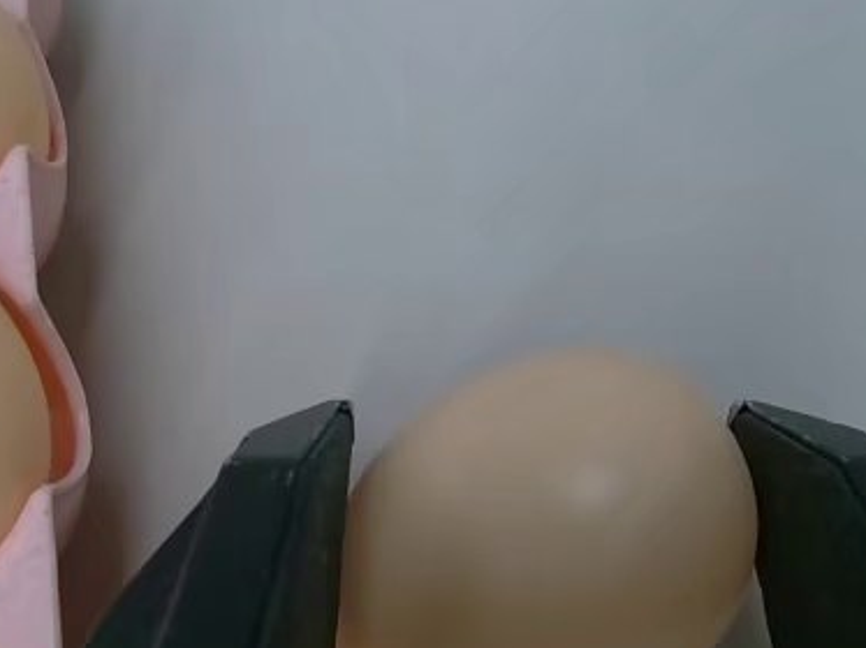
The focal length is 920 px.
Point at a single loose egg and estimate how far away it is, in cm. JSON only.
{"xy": [542, 547], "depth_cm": 8.2}
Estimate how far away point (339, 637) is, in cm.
9.1
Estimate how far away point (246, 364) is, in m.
0.127
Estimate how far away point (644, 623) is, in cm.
8.3
